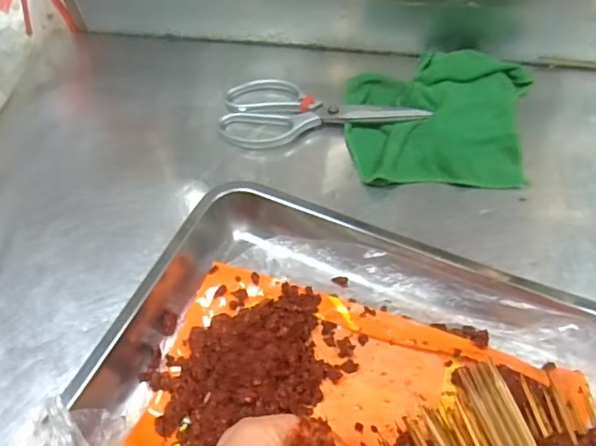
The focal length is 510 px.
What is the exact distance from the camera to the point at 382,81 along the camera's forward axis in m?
0.57

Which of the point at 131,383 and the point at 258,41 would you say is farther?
the point at 258,41

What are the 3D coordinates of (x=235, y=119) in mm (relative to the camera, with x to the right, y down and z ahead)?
(-68, -113, 562)

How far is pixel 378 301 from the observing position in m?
0.43

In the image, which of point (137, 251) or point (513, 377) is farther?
point (137, 251)

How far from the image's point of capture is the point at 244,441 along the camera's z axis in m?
0.29

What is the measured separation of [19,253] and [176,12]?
1.134ft

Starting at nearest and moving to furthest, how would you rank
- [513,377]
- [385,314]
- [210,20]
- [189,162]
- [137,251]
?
[513,377], [385,314], [137,251], [189,162], [210,20]

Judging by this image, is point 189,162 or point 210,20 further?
point 210,20

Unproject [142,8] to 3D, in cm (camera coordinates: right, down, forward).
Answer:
(-19.3, -26.7, 63.8)

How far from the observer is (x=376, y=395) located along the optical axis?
40.3 centimetres

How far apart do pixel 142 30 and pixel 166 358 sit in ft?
1.46

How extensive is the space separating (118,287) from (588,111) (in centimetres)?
51.6

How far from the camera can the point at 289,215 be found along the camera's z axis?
1.584 ft

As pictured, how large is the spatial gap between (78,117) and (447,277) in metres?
0.44

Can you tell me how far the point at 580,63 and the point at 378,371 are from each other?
447 millimetres

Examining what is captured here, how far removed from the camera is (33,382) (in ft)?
1.40

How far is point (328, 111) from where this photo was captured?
0.55m

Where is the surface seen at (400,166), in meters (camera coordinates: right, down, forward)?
(0.103, -0.056, 0.514)

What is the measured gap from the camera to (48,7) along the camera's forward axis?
26.13 inches

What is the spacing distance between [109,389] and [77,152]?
0.907 ft

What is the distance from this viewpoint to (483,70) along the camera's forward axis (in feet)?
1.86

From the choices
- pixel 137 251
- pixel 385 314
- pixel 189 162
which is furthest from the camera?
pixel 189 162
